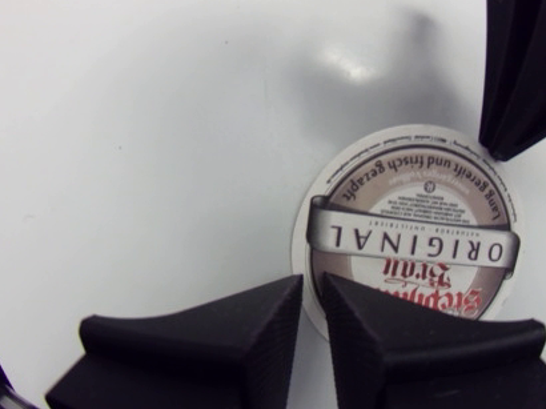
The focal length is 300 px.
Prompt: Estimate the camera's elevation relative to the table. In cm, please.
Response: 11.7 cm

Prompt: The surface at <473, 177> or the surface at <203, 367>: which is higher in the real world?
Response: the surface at <203, 367>

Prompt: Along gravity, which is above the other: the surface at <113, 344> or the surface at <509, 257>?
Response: the surface at <113, 344>

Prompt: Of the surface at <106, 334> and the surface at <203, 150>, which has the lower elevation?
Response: the surface at <203, 150>

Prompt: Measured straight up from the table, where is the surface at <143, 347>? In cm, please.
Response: 6.5 cm

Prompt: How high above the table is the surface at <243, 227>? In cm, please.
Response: 0.0 cm

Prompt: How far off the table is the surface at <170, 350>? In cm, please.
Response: 6.6 cm

